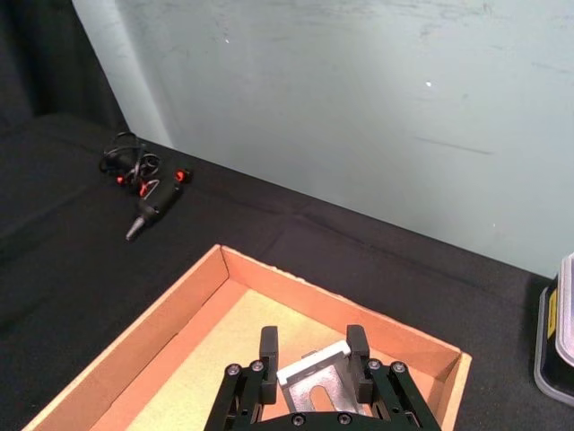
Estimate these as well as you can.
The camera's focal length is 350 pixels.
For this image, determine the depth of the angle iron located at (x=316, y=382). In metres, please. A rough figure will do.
That's 0.15 m.
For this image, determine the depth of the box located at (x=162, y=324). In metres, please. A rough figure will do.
That's 0.26 m.
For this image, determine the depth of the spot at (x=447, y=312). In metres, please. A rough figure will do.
That's 0.28 m.
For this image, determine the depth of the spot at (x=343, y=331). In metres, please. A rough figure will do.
That's 0.27 m.
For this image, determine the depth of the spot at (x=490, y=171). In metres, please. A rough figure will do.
That's 0.54 m.
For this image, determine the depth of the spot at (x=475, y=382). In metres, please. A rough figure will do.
That's 0.24 m.
